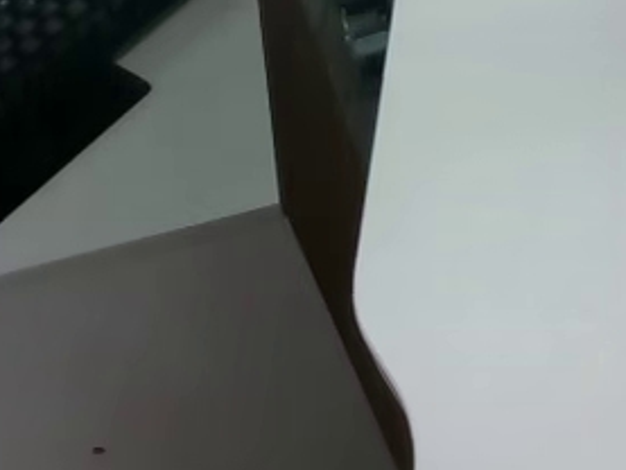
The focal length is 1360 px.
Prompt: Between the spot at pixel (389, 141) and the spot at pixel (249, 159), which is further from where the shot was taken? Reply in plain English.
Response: Looking at the spot at pixel (249, 159) and the spot at pixel (389, 141), the one further back is the spot at pixel (249, 159).

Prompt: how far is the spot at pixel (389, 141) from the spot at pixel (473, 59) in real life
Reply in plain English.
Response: Measured in 3D, the distance from the spot at pixel (473, 59) to the spot at pixel (389, 141) is 4.0 centimetres.

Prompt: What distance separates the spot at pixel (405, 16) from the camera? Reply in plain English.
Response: The spot at pixel (405, 16) sits 46.2 centimetres from the camera.

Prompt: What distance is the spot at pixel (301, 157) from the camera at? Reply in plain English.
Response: The distance between the camera and the spot at pixel (301, 157) comes out to 81.7 centimetres.

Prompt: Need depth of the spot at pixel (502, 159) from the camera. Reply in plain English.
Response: From the viewpoint of this photo, the spot at pixel (502, 159) is 41.3 centimetres away.

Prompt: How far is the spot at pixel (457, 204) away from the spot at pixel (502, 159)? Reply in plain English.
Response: Taking depth into account, the spot at pixel (457, 204) and the spot at pixel (502, 159) are 2.0 centimetres apart.

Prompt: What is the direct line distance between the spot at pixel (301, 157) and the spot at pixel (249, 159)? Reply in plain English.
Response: Straight-line distance, the spot at pixel (301, 157) to the spot at pixel (249, 159): 8.2 centimetres.

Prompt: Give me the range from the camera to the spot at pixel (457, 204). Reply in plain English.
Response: Looking through the camera, the spot at pixel (457, 204) is about 40.8 centimetres away.

